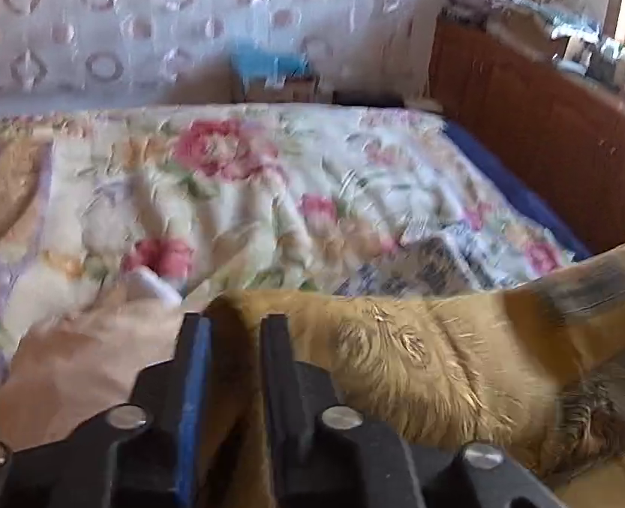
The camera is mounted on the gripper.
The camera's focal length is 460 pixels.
What's the camera's distance to the beige garment seen at x=85, y=351?
Options: 31 millimetres | 233 millimetres | 61 millimetres | 119 millimetres
233 millimetres
I'm trying to figure out if the floral quilt seen at x=243, y=193 or point x=523, y=70 is closer to the camera. Which?
Options: the floral quilt seen at x=243, y=193 | point x=523, y=70
the floral quilt seen at x=243, y=193
I need to know if point x=94, y=353 is closer than 550 millimetres to the camera.
Options: No | Yes
Yes
depth from camera for point x=332, y=241
Options: 428 millimetres | 840 millimetres
840 millimetres
